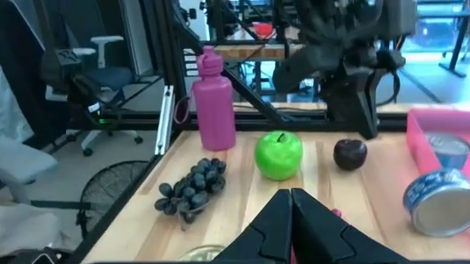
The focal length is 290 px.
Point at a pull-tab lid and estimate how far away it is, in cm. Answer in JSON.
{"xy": [210, 60], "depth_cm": 50.5}
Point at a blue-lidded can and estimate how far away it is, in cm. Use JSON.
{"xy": [442, 198], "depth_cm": 33.4}
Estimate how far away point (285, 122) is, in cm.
64.0
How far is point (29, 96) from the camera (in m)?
2.09
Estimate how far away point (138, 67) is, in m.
3.47
